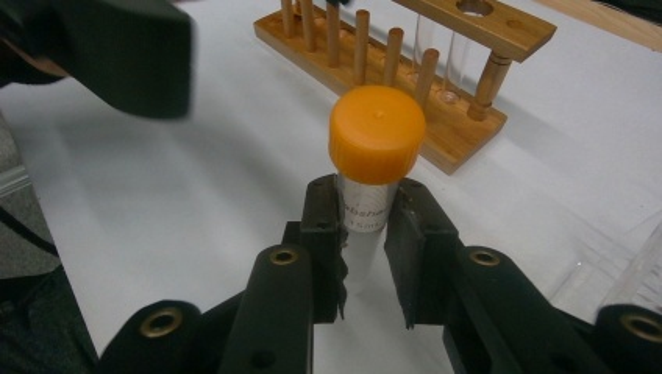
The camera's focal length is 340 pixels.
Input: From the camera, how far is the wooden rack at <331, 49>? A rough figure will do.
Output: Its depth is about 28cm.
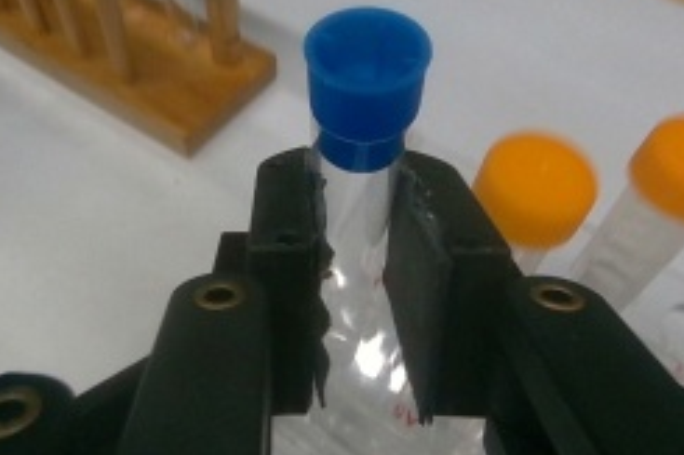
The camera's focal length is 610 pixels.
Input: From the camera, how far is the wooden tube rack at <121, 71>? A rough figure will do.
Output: Its depth is about 27cm.
